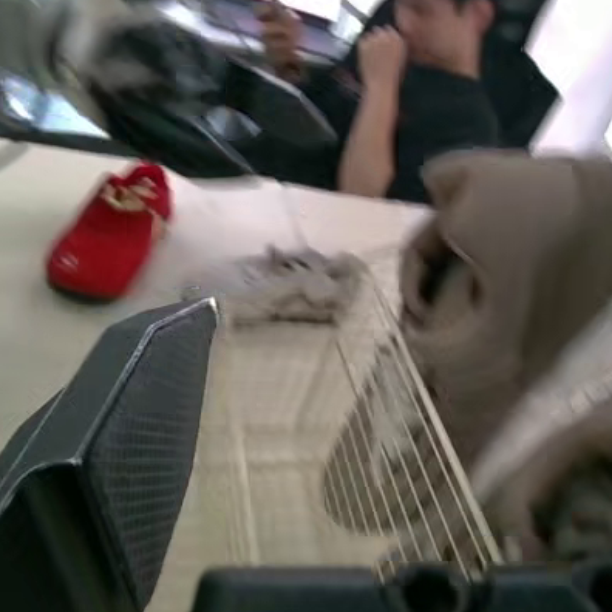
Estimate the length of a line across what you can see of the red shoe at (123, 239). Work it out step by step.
True size ~ 7.0 cm
Opposite edges: (84, 210), (147, 257)
Apparent size = sqrt((147 - 84)**2 + (257 - 210)**2) = 79 px
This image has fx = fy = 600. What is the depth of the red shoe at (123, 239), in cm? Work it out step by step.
Depth = focal length * true size / apparent size = 600 * 7.0 / 79 = 53.2 cm
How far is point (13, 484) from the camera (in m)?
0.058
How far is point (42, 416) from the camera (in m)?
0.066
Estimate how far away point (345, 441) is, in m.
0.361
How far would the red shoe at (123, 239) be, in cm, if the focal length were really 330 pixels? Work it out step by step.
Depth = focal length * true size / apparent size = 330 * 7.0 / 79 = 29.2 cm
